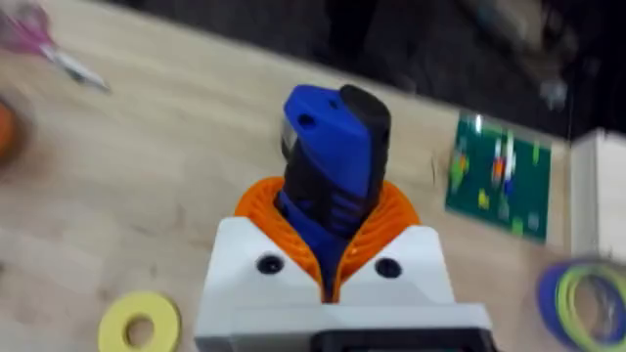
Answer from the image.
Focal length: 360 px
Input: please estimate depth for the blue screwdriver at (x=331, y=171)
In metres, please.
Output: 0.145
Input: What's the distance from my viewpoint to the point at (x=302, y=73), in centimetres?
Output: 59.5
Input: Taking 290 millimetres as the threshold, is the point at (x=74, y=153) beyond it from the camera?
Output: Yes
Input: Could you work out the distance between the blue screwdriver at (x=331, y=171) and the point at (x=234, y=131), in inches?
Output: 16.8
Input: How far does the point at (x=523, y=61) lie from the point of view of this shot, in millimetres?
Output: 1789
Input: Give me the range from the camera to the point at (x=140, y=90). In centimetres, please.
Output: 54.9
